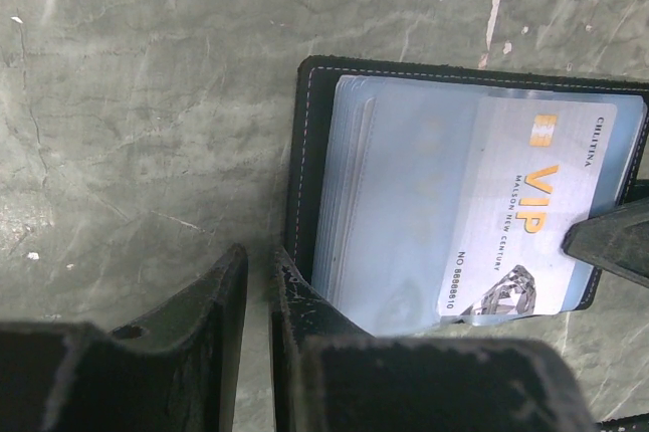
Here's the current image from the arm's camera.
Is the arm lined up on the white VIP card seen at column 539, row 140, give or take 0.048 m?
No.
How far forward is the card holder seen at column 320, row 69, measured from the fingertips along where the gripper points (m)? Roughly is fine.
Around 0.04 m.
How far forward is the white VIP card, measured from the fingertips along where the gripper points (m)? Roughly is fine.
Around 0.03 m.
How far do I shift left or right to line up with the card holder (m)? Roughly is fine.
0.02 m to the right.
